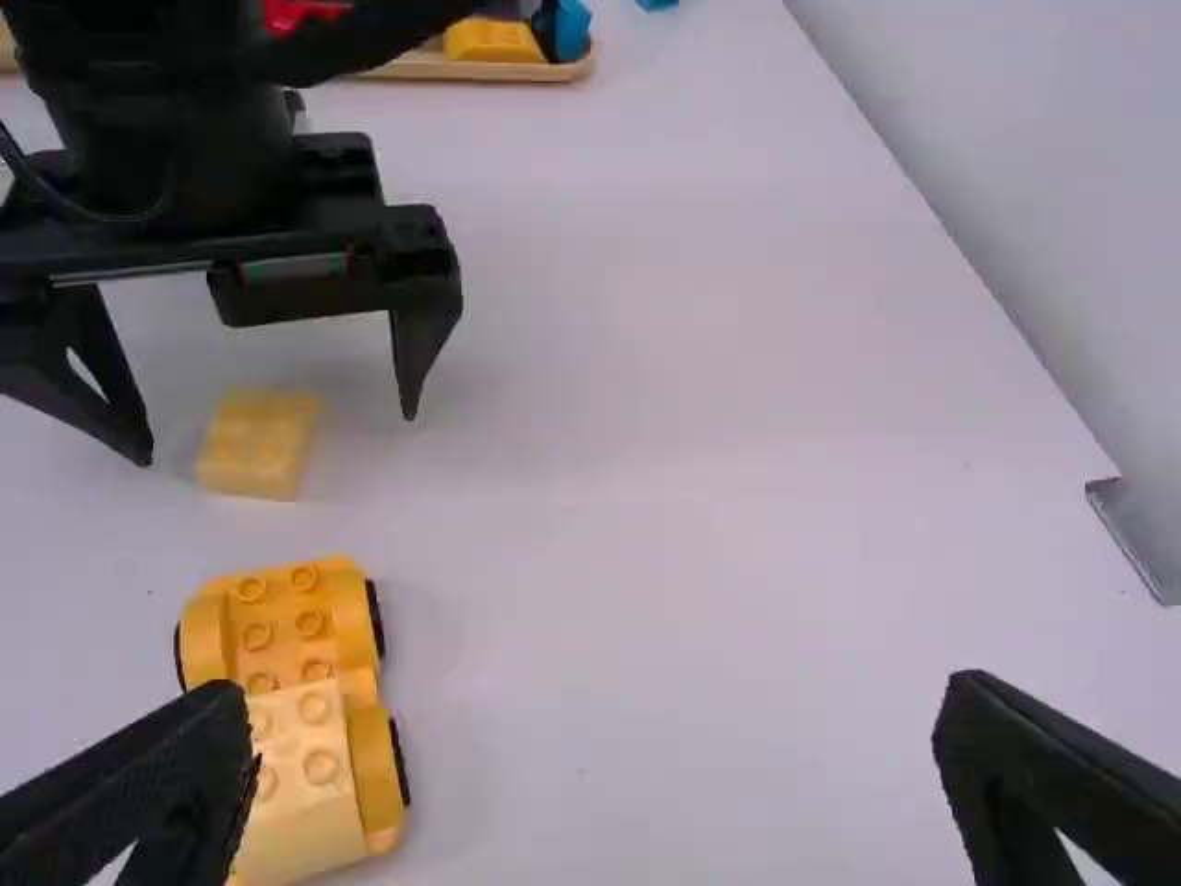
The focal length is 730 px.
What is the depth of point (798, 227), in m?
0.43
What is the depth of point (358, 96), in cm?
41.9
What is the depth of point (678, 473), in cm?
31.7
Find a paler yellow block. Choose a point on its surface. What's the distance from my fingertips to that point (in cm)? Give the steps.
Where the fingertips would meet: pixel (598, 717), depth: about 9.5 cm
Paler yellow block: pixel (255, 447), depth: about 26.8 cm
Ahead = object depth - fingertip depth = 26.8 - 9.5 = 17.3 cm
Right of the fingertips: about -12.6 cm
Down from the fingertips: about -3.6 cm
Straight-line distance = sqrt(ahead^2 + right^2 + down^2) = sqrt(17.3^2 + (-12.6)^2 + (-3.6)^2) = 21.7 cm
